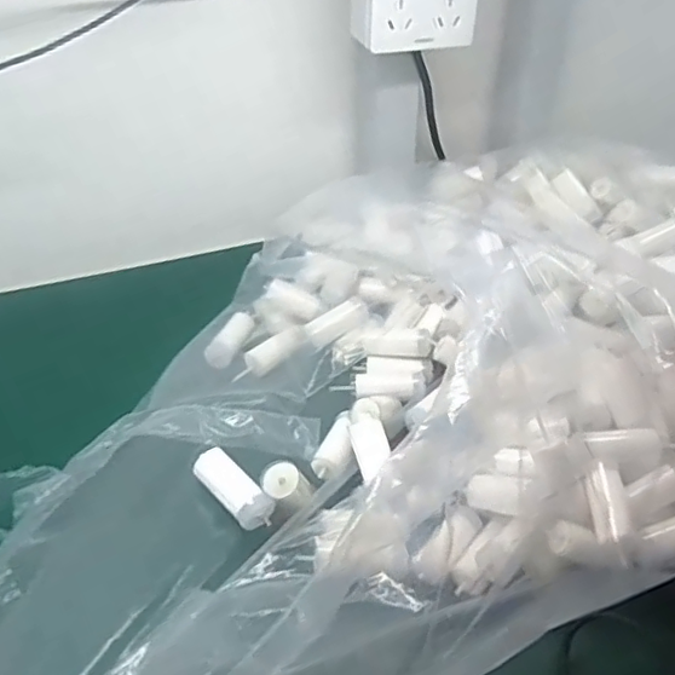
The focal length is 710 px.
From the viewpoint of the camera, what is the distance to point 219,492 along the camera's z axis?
15.81 inches

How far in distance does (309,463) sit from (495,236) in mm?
235

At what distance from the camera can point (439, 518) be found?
0.405 metres

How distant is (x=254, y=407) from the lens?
45.0cm

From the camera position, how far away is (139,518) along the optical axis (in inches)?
16.50

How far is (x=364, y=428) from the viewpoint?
1.393ft

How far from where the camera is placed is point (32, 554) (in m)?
0.409

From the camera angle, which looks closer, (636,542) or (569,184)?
(636,542)

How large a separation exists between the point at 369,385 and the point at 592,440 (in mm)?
166

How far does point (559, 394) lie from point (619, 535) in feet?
0.330

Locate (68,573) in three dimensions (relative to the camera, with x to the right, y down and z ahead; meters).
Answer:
(-0.141, 0.125, 0.392)

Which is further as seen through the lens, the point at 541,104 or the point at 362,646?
the point at 541,104

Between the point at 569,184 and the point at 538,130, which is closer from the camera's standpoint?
the point at 569,184

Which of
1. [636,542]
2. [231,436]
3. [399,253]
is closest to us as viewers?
[636,542]

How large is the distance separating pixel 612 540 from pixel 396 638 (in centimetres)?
13.0

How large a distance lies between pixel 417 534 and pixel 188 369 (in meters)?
0.211

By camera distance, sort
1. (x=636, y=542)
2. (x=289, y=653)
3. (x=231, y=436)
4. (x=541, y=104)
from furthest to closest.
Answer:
(x=541, y=104) > (x=231, y=436) > (x=636, y=542) > (x=289, y=653)

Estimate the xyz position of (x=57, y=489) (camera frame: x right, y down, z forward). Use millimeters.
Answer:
(-148, 81, 394)

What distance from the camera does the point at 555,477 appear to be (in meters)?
0.390

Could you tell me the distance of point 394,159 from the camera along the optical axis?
627 mm

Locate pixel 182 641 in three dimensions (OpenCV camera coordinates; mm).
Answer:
(-63, 125, 300)

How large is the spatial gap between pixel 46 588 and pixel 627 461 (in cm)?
32.0

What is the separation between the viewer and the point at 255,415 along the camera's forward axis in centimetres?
44.3
